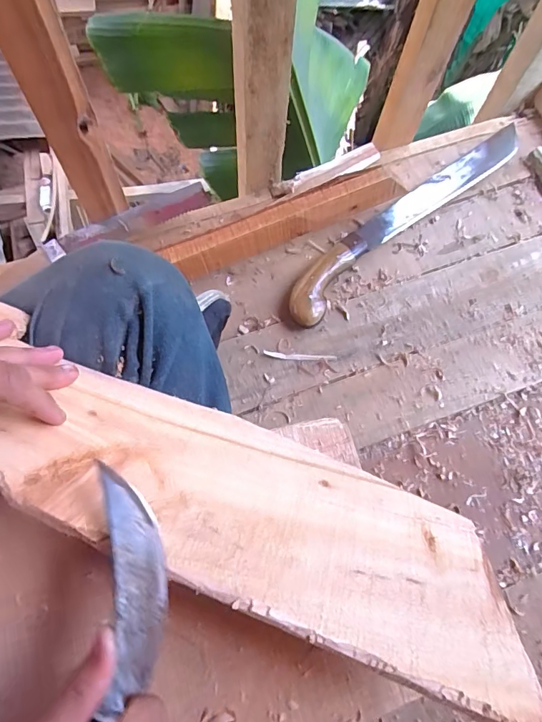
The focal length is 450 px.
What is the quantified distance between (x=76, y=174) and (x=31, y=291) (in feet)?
0.727

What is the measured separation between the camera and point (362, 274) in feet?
1.916

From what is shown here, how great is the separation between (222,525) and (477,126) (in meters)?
0.674

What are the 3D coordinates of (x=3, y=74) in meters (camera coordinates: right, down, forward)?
(-1.009, -1.079, 1.707)

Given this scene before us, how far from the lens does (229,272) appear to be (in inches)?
22.80

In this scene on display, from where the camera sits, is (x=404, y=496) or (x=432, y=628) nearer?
(x=432, y=628)

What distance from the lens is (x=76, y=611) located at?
274 mm

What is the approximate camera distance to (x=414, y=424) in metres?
0.526

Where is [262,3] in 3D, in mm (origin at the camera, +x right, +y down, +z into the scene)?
(-7, -316, 400)

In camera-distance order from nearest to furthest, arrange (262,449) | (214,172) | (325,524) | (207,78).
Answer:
(325,524)
(262,449)
(207,78)
(214,172)

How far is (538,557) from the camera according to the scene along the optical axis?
0.485 m

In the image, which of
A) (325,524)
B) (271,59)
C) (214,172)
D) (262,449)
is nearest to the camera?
(325,524)

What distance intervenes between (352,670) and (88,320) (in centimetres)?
29.8

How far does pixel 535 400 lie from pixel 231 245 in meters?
0.402

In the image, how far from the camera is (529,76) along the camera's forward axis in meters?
0.628

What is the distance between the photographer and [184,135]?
39.40 inches

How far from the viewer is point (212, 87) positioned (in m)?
0.780

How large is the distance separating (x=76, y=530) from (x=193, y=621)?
0.112 m

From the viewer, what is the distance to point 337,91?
105.0 cm

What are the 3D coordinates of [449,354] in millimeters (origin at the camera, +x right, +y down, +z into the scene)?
(220, -8, 560)

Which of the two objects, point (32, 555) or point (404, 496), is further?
point (404, 496)

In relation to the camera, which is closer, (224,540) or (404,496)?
(224,540)

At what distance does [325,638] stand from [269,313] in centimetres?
39.9
